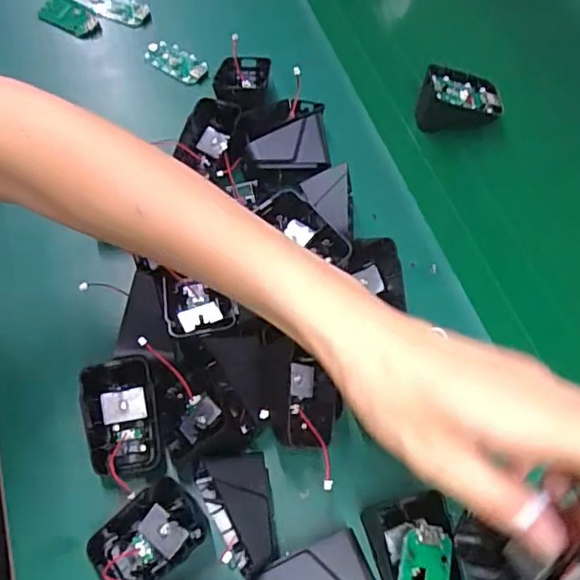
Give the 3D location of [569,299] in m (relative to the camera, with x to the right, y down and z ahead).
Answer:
(0.729, 0.034, 1.483)

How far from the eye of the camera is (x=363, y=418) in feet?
0.743

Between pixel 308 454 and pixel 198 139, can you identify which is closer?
pixel 308 454

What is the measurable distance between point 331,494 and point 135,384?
5.60 inches

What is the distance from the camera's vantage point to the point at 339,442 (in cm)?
33.9

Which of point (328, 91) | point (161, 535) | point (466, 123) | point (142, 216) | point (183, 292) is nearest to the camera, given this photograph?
point (142, 216)

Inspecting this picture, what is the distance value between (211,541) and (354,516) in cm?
9.0

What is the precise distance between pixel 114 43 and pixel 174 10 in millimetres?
70

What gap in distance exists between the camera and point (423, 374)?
220 mm

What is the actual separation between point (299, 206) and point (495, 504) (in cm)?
23.0

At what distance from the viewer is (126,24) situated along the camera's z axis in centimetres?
54.9

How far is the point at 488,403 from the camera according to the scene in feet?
0.703

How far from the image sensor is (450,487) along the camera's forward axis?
21.7cm

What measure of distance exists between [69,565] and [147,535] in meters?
0.058

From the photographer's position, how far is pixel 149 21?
1.786ft

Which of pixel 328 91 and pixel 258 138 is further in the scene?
pixel 328 91

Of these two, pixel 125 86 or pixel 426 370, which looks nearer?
pixel 426 370

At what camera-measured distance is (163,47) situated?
526 mm

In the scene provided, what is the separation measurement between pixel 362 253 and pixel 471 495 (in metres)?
0.199

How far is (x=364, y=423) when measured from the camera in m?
0.227

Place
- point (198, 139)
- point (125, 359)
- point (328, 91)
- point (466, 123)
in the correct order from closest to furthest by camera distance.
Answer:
point (125, 359) < point (198, 139) < point (466, 123) < point (328, 91)

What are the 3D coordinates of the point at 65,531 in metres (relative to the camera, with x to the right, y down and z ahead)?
(-0.141, 0.152, 0.317)

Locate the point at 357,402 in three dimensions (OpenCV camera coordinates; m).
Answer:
(0.028, 0.048, 0.225)
